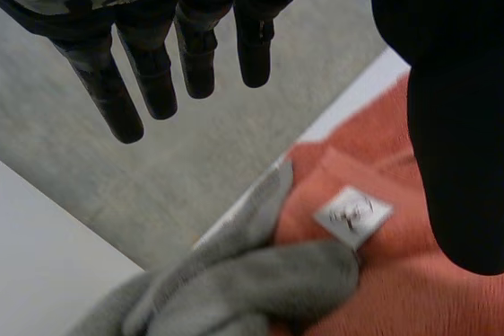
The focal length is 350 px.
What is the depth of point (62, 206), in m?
0.485
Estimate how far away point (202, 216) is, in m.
0.543
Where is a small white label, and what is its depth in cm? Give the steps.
Location: (353, 215)
Opposite edges: (335, 236), (368, 195)
Size in pixels = √((368 - 335)² + (236 - 195)²) = 53 px
Real size ≈ 3.4 cm
Depth = focal length × real size / size in pixels = 350 × 3.4 / 53 = 22.5 cm
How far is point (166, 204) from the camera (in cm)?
52.3
